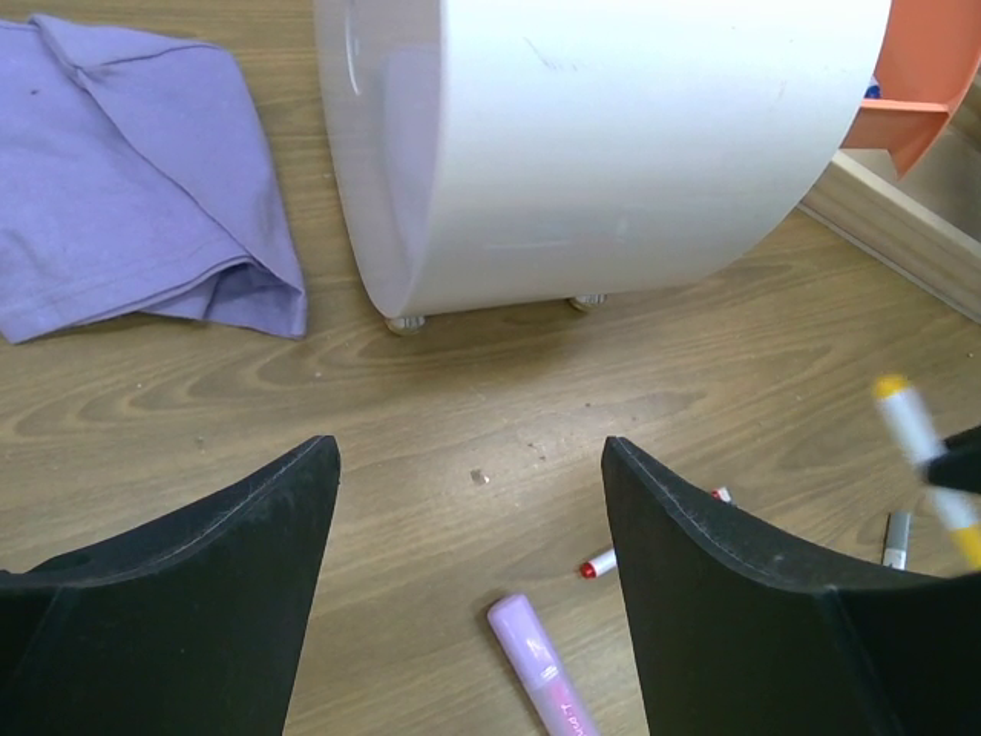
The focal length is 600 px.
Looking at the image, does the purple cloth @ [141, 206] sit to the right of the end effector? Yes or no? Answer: No.
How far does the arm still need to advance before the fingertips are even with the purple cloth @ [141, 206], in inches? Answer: Approximately 7.2 inches.
